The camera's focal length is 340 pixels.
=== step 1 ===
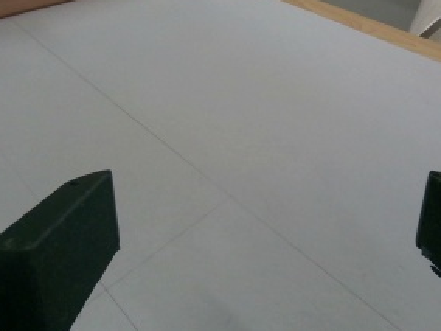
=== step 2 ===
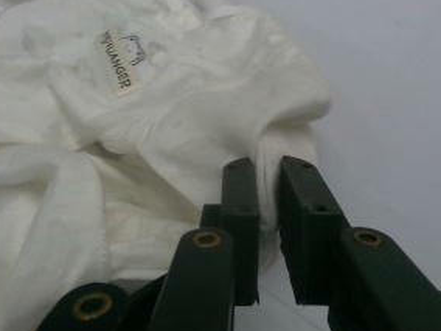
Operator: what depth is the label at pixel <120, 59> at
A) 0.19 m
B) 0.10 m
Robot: A
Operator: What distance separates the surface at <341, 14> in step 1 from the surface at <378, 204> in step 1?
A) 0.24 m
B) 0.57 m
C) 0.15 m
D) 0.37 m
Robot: D
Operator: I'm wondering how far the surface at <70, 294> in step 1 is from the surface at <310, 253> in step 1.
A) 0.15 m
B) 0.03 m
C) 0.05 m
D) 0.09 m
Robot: A
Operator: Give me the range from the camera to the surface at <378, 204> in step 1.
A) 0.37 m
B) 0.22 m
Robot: B
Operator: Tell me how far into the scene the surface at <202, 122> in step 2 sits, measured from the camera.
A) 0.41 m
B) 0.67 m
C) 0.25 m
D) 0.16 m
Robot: D
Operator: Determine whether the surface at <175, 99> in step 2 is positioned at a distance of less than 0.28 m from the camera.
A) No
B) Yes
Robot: B
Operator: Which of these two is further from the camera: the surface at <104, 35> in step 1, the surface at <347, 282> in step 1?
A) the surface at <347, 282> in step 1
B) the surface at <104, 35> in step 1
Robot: B
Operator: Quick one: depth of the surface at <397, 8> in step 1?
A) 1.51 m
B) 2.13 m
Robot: A
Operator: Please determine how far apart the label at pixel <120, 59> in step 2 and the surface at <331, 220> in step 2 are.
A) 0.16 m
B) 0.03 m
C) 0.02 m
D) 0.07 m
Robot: A
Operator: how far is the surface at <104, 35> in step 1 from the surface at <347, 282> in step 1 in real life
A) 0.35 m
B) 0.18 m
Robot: A
